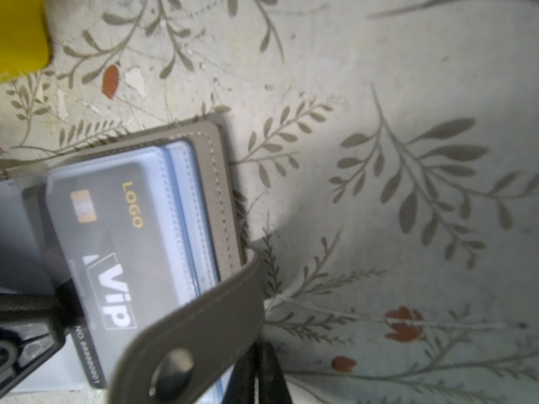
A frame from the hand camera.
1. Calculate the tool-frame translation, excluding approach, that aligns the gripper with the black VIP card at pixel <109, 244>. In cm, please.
left: 5.3 cm; up: 3.8 cm
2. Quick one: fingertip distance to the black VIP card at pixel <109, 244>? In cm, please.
~6.7 cm
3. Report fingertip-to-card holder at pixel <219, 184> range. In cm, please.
~6.3 cm
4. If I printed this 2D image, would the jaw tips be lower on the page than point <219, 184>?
yes
